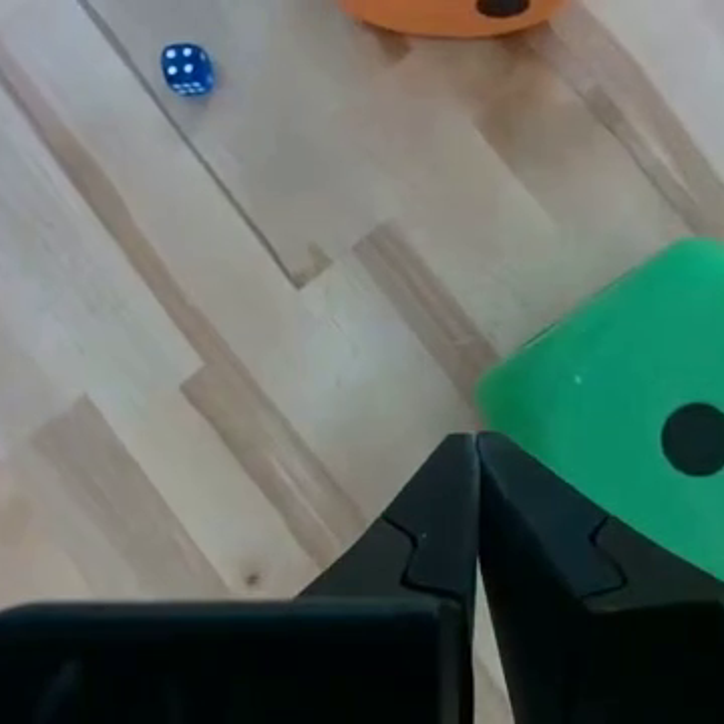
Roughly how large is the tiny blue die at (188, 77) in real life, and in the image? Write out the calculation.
Real size ≈ 1.8 cm
Edges: (188, 43), (188, 97)
Apparent size = 97 - 43 = 54 px
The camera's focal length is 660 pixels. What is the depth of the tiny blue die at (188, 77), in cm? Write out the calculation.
Distance = focal length * real size / apparent size = 660 * 1.8 / 54 = 22.0 cm
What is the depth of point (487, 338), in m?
0.23
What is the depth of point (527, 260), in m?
0.23
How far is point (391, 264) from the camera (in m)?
0.24
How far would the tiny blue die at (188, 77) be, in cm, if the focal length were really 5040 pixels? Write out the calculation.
Distance = focal length * real size / apparent size = 5040 * 1.8 / 54 = 168.0 cm
